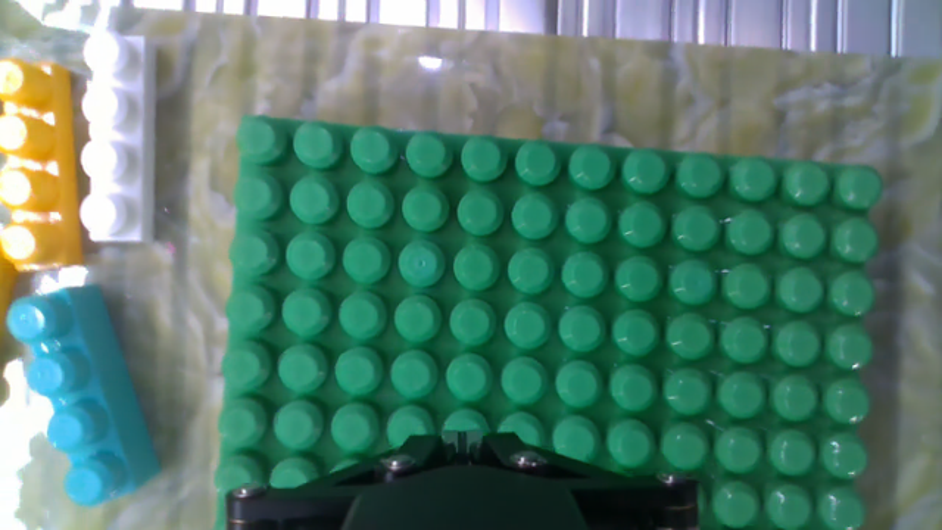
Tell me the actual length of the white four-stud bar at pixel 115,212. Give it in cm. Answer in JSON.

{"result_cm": 12.3}

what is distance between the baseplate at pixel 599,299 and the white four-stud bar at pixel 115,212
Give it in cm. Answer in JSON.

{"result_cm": 29.1}

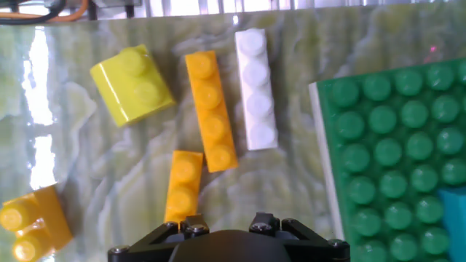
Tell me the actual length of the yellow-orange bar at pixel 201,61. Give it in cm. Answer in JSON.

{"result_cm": 12.1}

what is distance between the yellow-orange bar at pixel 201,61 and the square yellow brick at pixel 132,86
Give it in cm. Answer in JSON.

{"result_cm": 7.1}

